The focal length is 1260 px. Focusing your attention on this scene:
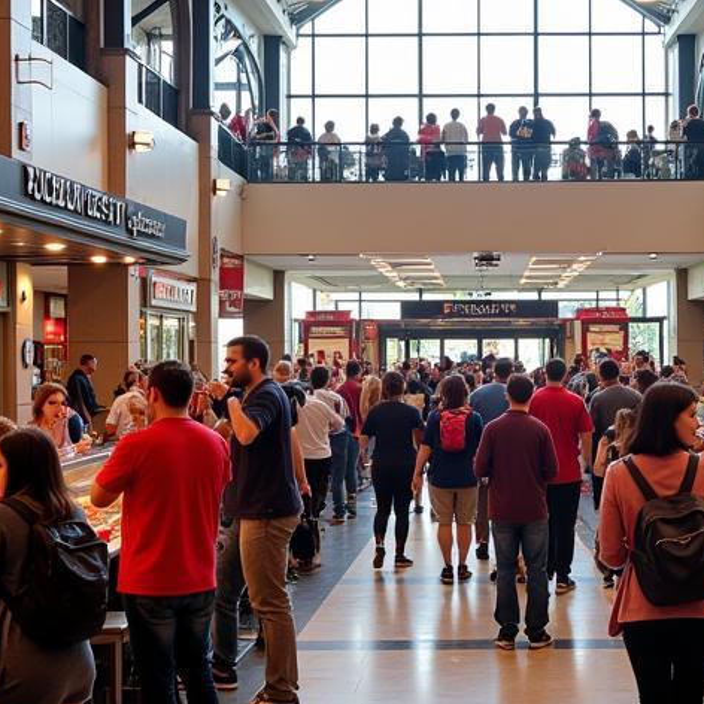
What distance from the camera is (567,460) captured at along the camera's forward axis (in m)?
9.29

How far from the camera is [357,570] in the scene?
11.2 metres

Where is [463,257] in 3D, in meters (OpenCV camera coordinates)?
(2.18, -1.84, 24.46)

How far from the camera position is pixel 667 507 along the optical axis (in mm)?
4652

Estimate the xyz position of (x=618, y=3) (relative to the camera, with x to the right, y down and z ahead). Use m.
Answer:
(6.47, -8.46, 30.22)

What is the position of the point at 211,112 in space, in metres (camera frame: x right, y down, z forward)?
(-2.18, -3.75, 20.06)

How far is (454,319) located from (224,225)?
17.9 ft

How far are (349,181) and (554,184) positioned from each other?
361 cm

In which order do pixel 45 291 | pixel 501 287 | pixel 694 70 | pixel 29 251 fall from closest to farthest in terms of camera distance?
pixel 29 251 < pixel 45 291 < pixel 694 70 < pixel 501 287

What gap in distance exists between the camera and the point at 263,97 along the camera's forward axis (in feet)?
92.4

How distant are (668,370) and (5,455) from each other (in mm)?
16753

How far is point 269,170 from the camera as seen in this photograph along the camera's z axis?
23036 mm

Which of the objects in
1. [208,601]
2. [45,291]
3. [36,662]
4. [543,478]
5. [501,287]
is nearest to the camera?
[36,662]

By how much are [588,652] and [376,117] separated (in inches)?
953

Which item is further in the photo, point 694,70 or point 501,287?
point 501,287

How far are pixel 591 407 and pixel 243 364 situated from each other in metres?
5.54

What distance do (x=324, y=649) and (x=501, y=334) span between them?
55.8 ft

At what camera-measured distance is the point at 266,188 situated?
22.6 m

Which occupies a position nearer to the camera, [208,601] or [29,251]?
[208,601]

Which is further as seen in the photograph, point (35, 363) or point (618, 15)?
point (618, 15)

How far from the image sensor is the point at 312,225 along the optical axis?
883 inches

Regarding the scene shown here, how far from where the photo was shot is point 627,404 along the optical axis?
33.5 ft

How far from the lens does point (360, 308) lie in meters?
37.3
